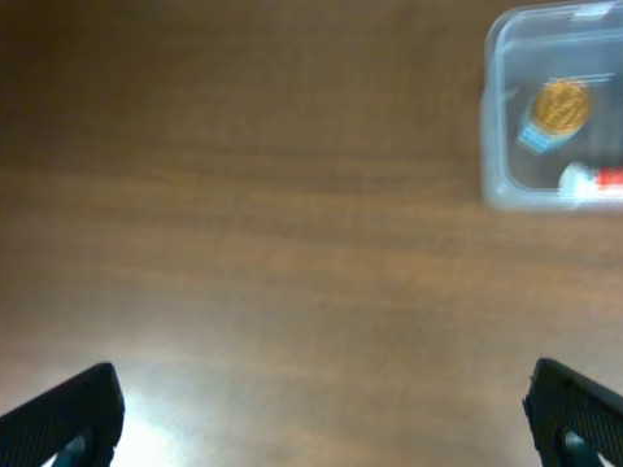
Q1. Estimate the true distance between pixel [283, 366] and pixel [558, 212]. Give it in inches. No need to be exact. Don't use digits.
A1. Eleven inches.

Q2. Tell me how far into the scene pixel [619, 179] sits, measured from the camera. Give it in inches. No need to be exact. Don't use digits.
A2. Twelve inches.

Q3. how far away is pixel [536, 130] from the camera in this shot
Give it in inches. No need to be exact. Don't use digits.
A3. Thirteen inches.

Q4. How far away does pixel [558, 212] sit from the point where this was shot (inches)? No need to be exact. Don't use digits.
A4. Fourteen inches.

